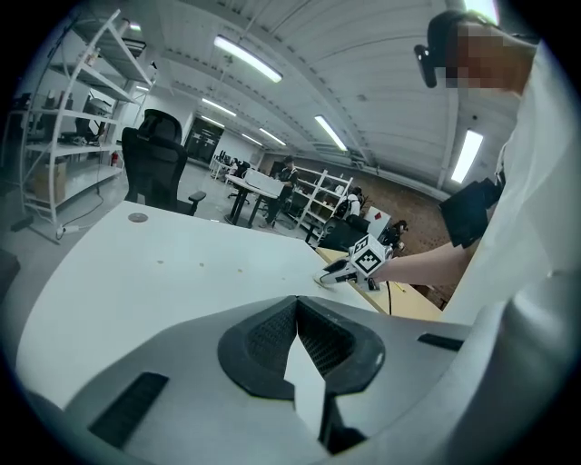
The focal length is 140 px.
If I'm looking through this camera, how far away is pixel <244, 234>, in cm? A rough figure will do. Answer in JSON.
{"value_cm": 50}
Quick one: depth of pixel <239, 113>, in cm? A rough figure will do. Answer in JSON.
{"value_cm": 376}
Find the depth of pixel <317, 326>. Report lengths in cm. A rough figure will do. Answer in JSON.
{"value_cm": 8}
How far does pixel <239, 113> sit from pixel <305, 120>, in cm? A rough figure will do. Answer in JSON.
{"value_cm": 261}
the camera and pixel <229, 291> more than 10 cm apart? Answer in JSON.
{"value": true}
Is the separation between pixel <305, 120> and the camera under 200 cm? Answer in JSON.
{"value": false}
